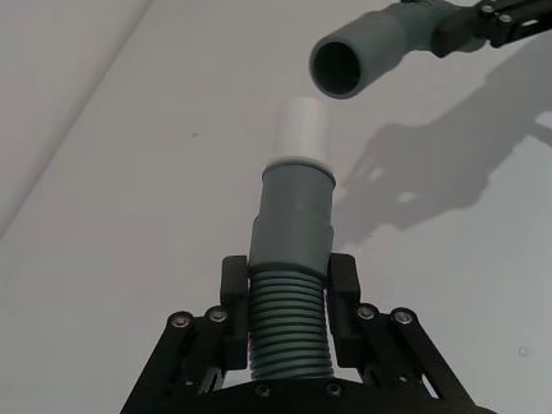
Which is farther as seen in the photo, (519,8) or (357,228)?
(357,228)

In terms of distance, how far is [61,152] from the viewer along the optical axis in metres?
0.443

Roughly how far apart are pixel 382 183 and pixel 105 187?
0.220 meters

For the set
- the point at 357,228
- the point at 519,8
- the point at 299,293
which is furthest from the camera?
the point at 357,228

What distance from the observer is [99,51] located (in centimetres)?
47.9

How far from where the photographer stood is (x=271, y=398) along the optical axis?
10.2 cm

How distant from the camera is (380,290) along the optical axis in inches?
11.69

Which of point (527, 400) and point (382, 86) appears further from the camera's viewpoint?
point (382, 86)

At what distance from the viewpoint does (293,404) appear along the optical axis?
0.331ft

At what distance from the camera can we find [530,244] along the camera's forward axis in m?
0.285

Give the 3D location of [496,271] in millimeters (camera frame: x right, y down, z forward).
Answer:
(124, 36, 283)

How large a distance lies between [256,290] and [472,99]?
263 millimetres

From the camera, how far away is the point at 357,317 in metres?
0.140

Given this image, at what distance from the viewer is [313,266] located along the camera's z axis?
148mm

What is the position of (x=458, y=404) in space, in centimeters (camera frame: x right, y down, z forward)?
(3.8, 4.1, 10.4)

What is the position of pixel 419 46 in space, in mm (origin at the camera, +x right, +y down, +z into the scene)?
(66, -74, 234)

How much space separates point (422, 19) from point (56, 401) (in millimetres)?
305

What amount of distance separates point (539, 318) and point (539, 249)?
41 mm

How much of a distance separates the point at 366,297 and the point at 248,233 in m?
0.094

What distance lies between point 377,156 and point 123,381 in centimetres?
22.2

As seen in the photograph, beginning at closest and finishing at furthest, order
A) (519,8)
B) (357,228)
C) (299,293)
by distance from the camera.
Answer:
1. (299,293)
2. (519,8)
3. (357,228)

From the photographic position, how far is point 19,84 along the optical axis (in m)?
0.417

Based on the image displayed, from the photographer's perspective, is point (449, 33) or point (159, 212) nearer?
point (449, 33)
